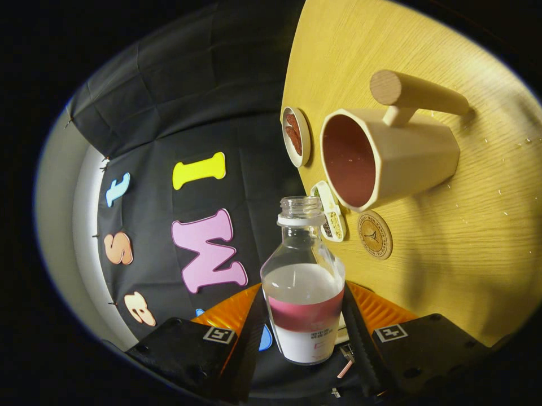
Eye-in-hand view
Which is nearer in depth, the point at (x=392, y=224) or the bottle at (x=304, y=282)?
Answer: the bottle at (x=304, y=282)
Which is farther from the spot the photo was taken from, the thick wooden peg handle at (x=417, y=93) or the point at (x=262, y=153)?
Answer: the point at (x=262, y=153)
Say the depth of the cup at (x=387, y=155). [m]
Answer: about 0.079 meters
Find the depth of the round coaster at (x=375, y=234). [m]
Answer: about 0.266 meters
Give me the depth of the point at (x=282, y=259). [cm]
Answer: about 11.5 centimeters
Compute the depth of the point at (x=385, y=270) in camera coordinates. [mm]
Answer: about 255 millimeters
